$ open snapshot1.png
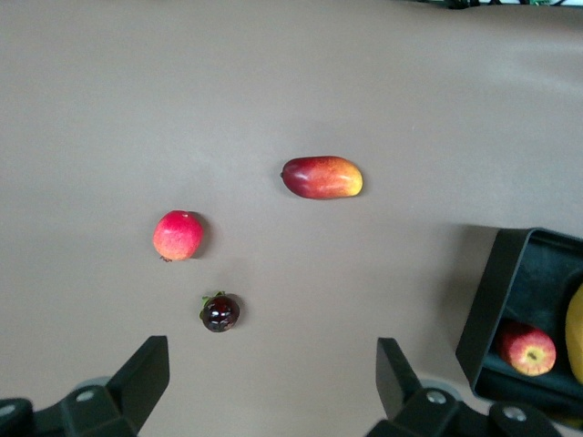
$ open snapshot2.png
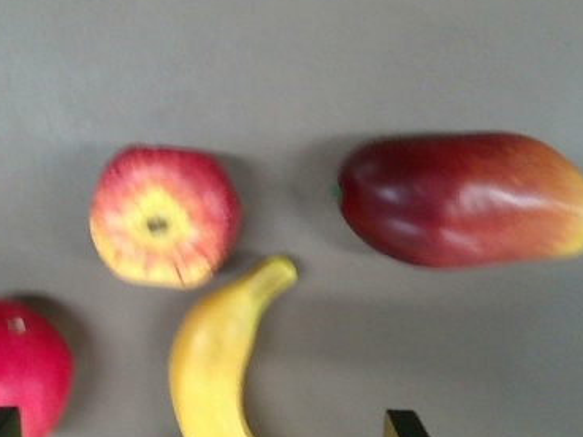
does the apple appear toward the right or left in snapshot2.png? Left.
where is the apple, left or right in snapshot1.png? Right.
